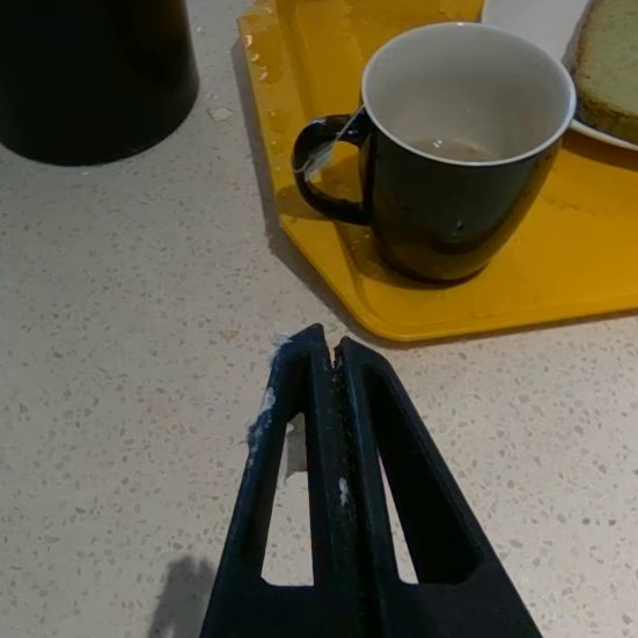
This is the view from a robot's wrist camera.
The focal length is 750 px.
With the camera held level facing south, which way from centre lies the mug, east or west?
west
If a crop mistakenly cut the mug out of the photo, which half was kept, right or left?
left
